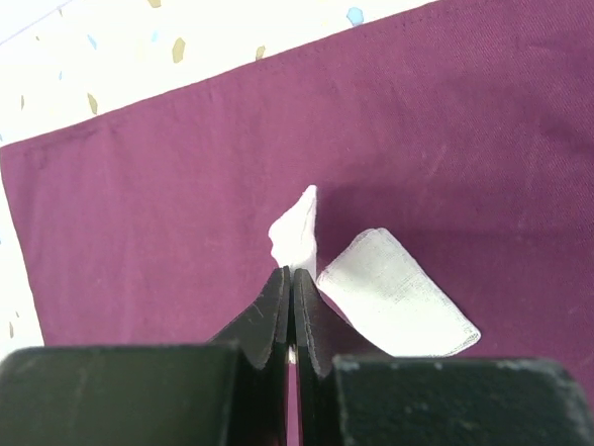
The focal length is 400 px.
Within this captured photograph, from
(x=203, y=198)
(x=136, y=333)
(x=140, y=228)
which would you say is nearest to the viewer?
(x=203, y=198)

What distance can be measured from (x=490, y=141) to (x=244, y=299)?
0.526 feet

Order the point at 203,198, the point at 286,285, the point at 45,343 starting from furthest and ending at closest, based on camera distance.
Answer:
the point at 45,343 > the point at 203,198 > the point at 286,285

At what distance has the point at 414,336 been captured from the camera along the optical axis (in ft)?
0.615

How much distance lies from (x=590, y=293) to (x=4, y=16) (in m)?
0.444

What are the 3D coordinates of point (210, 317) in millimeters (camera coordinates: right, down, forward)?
(-58, 63, 265)

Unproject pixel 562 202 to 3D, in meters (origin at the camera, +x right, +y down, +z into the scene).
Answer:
(0.099, -0.008, 0.147)

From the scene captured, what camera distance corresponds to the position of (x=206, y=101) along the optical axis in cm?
23.0

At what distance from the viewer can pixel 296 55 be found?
194mm

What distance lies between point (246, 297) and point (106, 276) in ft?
0.500

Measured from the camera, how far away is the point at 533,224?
0.153 m

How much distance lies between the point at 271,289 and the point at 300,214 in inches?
2.47

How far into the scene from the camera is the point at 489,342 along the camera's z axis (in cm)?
17.0

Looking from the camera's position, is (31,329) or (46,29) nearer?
(46,29)

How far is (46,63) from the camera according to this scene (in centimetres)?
31.7

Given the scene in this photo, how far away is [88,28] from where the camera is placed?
0.281m

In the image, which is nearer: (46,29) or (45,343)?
(46,29)

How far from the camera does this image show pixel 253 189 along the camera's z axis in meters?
0.225

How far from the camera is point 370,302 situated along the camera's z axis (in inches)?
7.77

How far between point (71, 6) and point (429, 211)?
0.949ft

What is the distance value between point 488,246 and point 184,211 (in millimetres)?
181

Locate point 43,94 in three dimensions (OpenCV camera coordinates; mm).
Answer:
(-212, -107, 330)

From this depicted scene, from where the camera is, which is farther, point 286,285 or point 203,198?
point 203,198
